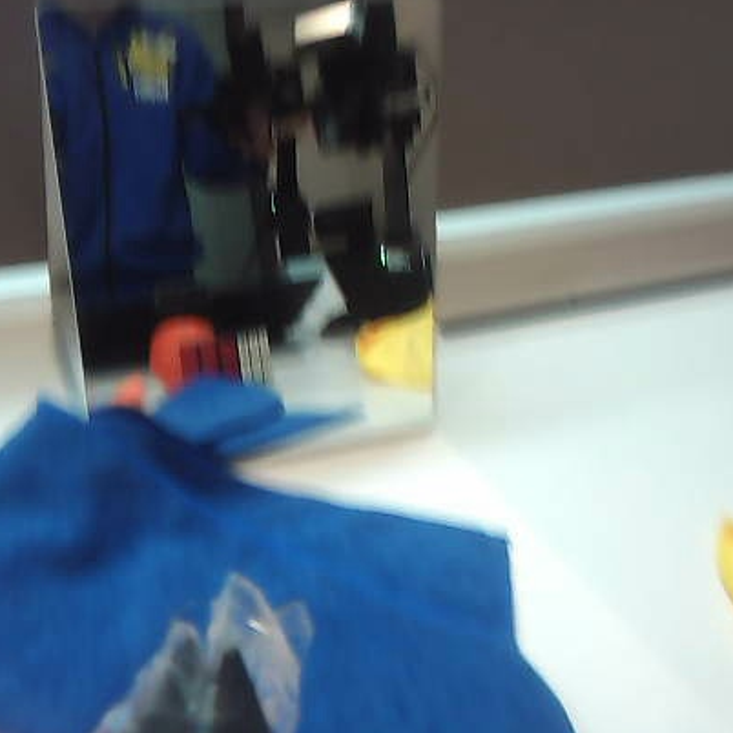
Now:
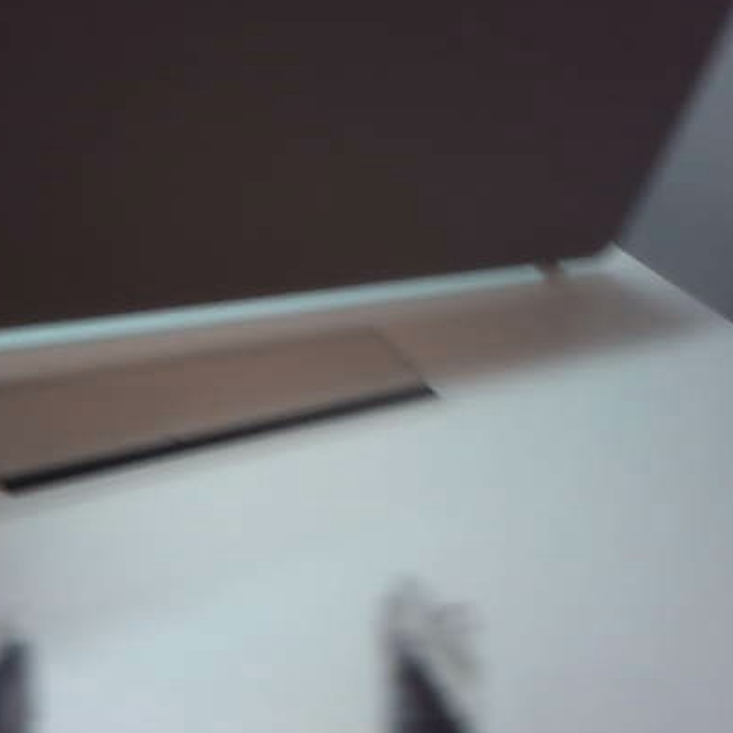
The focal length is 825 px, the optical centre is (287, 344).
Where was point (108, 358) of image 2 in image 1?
[493, 242]
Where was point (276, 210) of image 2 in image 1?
[644, 93]
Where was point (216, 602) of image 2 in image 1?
[652, 412]
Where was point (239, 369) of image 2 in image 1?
[617, 247]
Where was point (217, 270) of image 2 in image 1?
[586, 159]
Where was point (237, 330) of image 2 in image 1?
[605, 219]
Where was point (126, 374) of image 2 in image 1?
[514, 253]
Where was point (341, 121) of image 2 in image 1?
out of view
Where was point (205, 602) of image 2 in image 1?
[641, 412]
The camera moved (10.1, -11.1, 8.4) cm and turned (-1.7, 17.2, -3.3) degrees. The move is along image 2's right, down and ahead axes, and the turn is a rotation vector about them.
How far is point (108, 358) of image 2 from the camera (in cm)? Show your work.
Match in image 1: (493, 242)
Lens distortion: small
With the camera's turn undone = (493, 242) rotated by (1.7, -17.2, 3.3) degrees = (248, 225)
Disparity in x = 248 - 108 = 140 px
Pixels from centre = 248 - 287 = -39 px
Depth = (focal length · move right - pixels from centre · move ahead) / disparity = (825 · 10.1 - (-39) · 8.4) / 140 = (8332.5 - (-327.6)) / 140 = 8660.1 / 140 = 61.9 cm
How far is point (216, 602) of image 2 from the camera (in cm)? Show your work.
Match in image 1: (652, 412)
Lens distortion: small
With the camera's turn undone = (652, 412) rotated by (1.7, -17.2, 3.3) degrees = (380, 395)
Disparity in y = 395 - 602 = -207 px
Pixels from centre = 395 - 344 = 51 px
Depth = (focal length · move down - pixels from centre · move ahead) / disparity = (825 · (-11.1) - 51 · 8.4) / (-207) = (-9157.5 - 428.4) / (-207) = -9585.9 / (-207) = 46.3 cm
